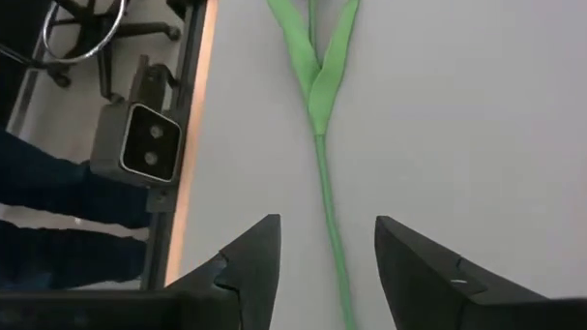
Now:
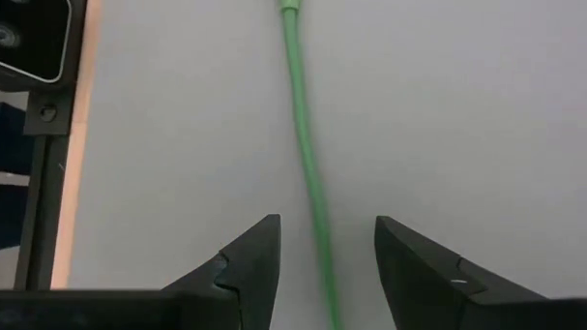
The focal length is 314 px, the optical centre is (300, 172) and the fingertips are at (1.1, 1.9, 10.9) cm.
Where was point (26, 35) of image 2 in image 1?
[159, 155]
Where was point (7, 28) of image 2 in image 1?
[151, 153]
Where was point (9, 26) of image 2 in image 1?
[152, 152]
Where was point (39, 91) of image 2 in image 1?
[157, 185]
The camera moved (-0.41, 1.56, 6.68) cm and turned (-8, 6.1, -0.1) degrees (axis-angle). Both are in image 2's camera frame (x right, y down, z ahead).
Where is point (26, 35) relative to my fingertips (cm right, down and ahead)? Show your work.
In image 1: (159, 155)
Lens distortion: small
With the camera's turn undone = (159, 155) rotated by (8, -6.1, 0.1) degrees = (114, 108)
Shift in x = 114 - 26 = 88 px
Pixels from centre = 114 - 300 = -186 px
Depth = (focal length * move right - pixels from centre * move ahead) / shift = (314 * (-0.41) - (-186) * 6.68) / 88 = (-128.74 - (-1242.48)) / 88 = 1113.74 / 88 = 12.7 cm
Right of the camera = (x - centre x) * depth / focal length = (26 - 300) * 12.7 / 314 = -11.1 cm
Down from the camera = (y - centre y) * depth / focal length = (35 - 172) * 12.7 / 314 = -5.5 cm
From the fingertips = (right, down, depth) - fingertips = (-11.1, -5.5, 12.7) - (1.1, 1.9, 10.9) = (-12.2, -7.4, 1.8) cm
Between the fingers? no
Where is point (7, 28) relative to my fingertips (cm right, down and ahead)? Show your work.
In image 1: (151, 153)
Lens distortion: small
With the camera's turn undone = (151, 153) rotated by (8, -6.1, 0.1) degrees = (104, 105)
Shift in x = 104 - 7 = 97 px
Pixels from centre = 104 - 300 = -196 px
Depth = (focal length * move right - pixels from centre * move ahead) / shift = (314 * (-0.41) - (-196) * 6.68) / 97 = (-128.74 - (-1309.28)) / 97 = 1180.54 / 97 = 12.2 cm
Right of the camera = (x - centre x) * depth / focal length = (7 - 300) * 12.2 / 314 = -11.4 cm
Down from the camera = (y - centre y) * depth / focal length = (28 - 172) * 12.2 / 314 = -5.6 cm
From the fingertips = (right, down, depth) - fingertips = (-11.4, -5.6, 12.2) - (1.1, 1.9, 10.9) = (-12.5, -7.5, 1.3) cm
Between the fingers? no
